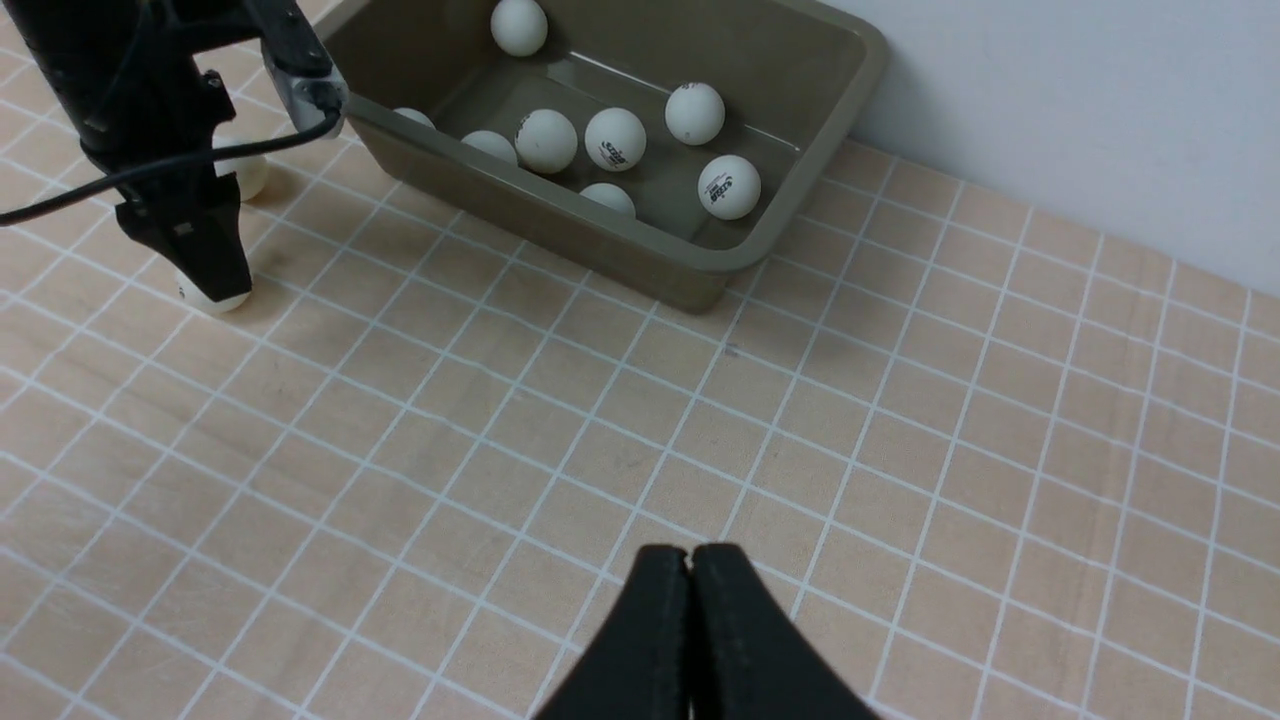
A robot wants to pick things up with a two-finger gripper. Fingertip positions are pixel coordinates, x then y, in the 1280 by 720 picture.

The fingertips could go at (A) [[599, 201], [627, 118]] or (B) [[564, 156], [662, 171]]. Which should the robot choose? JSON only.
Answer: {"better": "A", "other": "blocked"}

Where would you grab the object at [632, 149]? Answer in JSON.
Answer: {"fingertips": [[593, 194], [657, 137]]}

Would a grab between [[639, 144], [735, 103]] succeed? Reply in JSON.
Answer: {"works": false, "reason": "blocked"}

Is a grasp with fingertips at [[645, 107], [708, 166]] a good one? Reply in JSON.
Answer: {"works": true}

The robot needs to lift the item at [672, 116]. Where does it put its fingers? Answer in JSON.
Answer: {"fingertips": [[658, 94], [726, 165]]}

